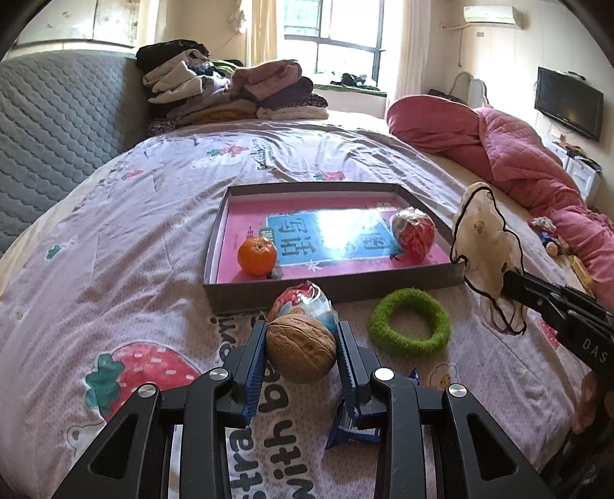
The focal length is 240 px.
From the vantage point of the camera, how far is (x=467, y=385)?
6.12 inches

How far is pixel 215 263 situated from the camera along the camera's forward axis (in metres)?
0.25

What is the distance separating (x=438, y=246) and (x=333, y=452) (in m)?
0.29

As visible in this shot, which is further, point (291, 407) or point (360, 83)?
point (360, 83)

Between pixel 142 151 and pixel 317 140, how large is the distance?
58.8 centimetres

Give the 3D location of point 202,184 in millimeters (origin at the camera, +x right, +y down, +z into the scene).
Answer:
(-201, -128, 436)

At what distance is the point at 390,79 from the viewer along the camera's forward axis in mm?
2439

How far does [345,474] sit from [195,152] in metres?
0.72

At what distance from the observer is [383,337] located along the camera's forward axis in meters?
0.18

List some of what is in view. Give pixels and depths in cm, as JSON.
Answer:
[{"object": "bed", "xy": [129, 230], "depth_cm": 30.4}]

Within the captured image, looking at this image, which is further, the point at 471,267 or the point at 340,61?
the point at 340,61

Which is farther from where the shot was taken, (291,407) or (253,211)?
(253,211)

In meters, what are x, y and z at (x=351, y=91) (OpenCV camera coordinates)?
(0.536, -1.912, 2.477)

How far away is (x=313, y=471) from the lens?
10.8 centimetres

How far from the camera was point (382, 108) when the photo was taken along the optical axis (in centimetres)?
266.2

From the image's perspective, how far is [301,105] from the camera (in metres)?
1.14

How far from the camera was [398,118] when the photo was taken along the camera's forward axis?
33.19 inches

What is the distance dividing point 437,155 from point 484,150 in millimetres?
198
